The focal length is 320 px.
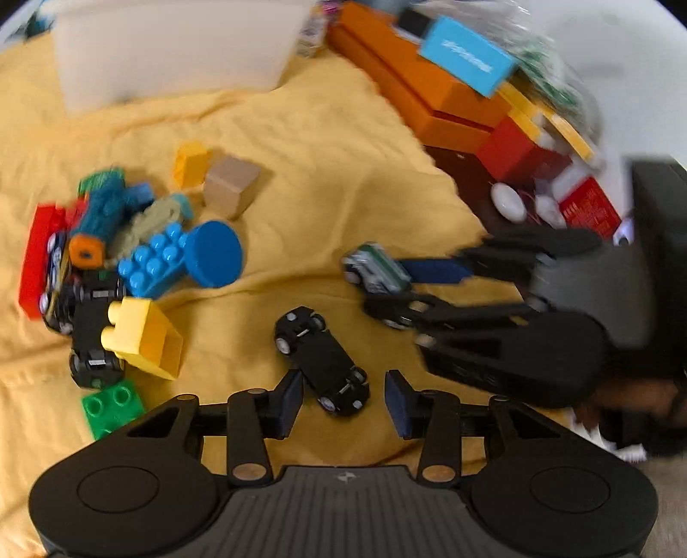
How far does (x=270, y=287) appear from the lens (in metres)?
0.18

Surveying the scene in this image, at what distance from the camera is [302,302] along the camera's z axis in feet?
0.63

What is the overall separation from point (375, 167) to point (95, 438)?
11.06 inches

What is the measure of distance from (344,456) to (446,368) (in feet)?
0.22

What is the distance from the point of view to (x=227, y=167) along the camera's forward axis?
18.6cm

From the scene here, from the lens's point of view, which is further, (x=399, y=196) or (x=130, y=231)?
(x=399, y=196)

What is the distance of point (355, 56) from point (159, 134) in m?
0.35

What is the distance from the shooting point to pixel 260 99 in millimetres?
268

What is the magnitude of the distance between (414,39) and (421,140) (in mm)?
157

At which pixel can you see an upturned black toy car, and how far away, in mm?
(322, 361), 165 mm

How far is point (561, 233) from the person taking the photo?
0.16 metres

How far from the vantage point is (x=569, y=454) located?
5.8 cm

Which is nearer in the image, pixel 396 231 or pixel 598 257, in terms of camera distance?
pixel 598 257

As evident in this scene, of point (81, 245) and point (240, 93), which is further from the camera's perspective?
point (240, 93)

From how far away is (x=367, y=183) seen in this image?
0.25m

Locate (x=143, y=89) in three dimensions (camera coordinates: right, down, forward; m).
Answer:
(-0.194, -0.206, 0.209)

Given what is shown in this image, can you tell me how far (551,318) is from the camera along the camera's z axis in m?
0.12

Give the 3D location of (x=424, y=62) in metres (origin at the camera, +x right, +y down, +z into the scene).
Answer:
(0.093, -0.286, 0.291)
